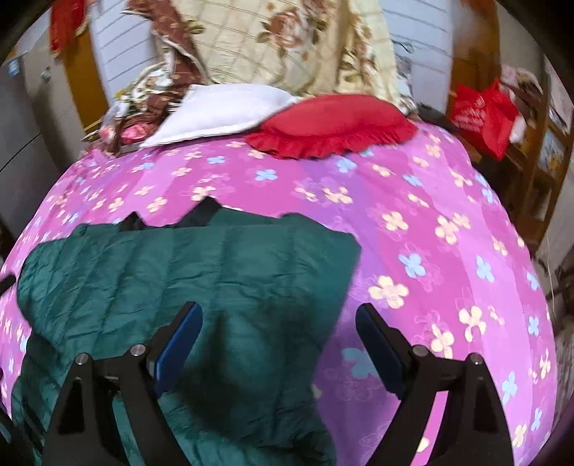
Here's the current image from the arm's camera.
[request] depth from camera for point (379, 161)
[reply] 36.6 centimetres
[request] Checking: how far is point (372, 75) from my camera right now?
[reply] 47.3 centimetres
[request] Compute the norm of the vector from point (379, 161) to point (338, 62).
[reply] 52.0 centimetres
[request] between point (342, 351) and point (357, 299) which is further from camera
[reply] point (357, 299)
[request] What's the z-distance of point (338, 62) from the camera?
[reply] 55.2 centimetres
